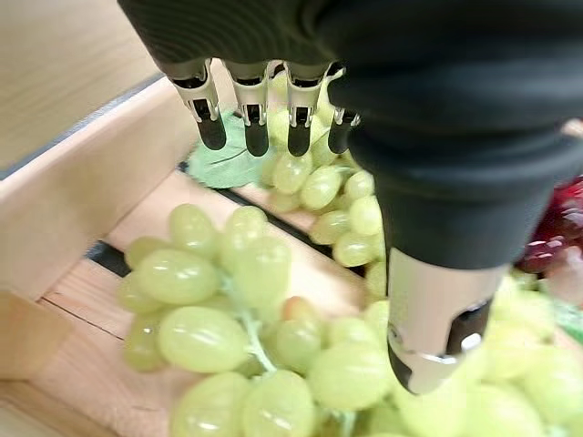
What's the depth to the spot at (236, 401)?
A: 0.124 m
B: 0.084 m
=> A
What's the depth to the spot at (238, 182)?
A: 0.106 m
B: 0.048 m
C: 0.233 m
=> C
What's the depth to the spot at (143, 323)?
A: 0.532 m
B: 0.288 m
C: 0.982 m
D: 0.156 m
=> D
